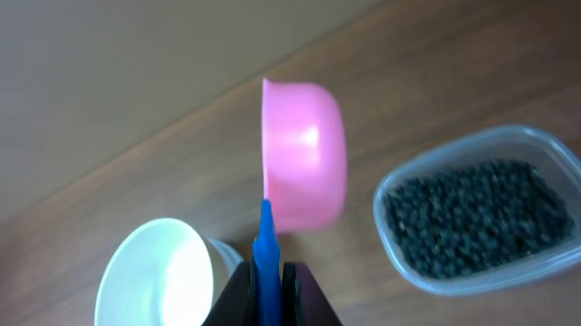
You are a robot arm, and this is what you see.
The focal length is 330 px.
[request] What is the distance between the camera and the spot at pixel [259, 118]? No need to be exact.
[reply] roughly 517 millimeters
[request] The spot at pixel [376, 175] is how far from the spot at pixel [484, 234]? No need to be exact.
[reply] roughly 137 millimeters
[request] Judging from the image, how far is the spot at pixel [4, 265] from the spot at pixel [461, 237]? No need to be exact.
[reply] roughly 855 millimeters
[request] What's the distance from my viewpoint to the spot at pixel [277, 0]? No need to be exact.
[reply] roughly 457 millimeters
